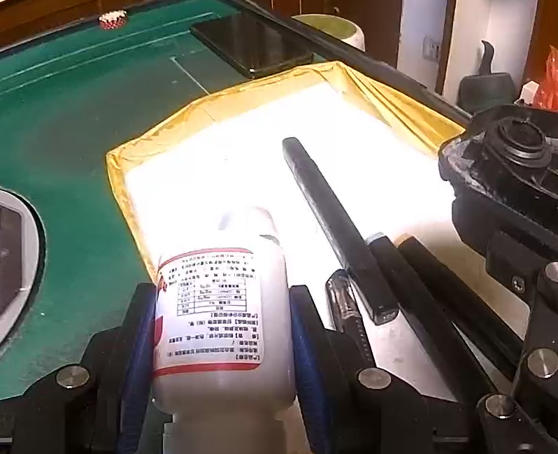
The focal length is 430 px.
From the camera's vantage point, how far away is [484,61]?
1212mm

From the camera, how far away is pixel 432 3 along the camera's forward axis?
1.363 m

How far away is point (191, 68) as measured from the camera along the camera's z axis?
0.407 metres

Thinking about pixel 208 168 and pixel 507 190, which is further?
pixel 208 168

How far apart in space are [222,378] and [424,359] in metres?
0.134

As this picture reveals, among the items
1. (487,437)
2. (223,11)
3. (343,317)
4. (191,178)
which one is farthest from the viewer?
(223,11)

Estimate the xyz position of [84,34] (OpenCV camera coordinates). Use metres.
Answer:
(-0.262, -0.263, 0.503)

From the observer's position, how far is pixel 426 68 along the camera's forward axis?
5.089 feet

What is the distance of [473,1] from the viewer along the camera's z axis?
107.8 cm

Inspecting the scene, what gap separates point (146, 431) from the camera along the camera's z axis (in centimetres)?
17.0

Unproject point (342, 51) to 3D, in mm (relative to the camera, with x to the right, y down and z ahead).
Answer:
(68, -176, 409)

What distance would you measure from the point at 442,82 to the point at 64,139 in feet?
4.067

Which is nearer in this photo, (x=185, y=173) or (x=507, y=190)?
(x=507, y=190)

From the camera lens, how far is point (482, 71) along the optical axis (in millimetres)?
1236

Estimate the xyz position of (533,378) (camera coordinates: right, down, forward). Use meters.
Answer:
(0.052, 0.031, 0.072)

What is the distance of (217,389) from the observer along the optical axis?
0.287 ft

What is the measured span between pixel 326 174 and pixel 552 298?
0.648 feet

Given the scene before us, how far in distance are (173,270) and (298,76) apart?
9.04 inches

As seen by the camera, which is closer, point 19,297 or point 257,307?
point 257,307

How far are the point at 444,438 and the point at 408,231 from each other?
177 millimetres

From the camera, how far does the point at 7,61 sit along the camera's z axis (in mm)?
464

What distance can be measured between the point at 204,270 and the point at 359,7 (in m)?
1.534

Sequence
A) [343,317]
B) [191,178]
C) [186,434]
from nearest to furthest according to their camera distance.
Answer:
[186,434] → [343,317] → [191,178]
